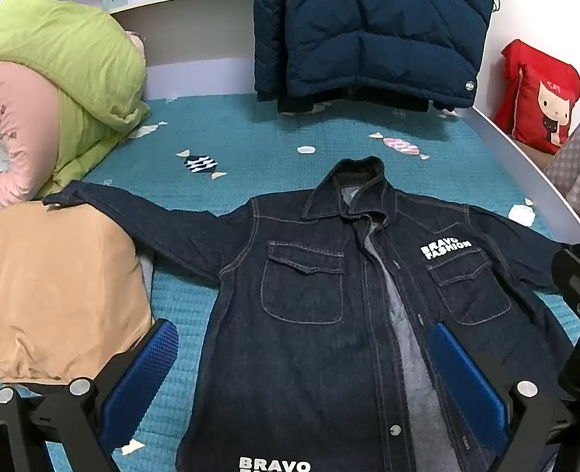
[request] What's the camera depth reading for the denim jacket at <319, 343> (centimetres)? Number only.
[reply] 42.7
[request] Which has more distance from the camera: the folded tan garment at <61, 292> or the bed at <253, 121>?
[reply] bed
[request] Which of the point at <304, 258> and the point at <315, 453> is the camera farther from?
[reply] point at <304, 258>
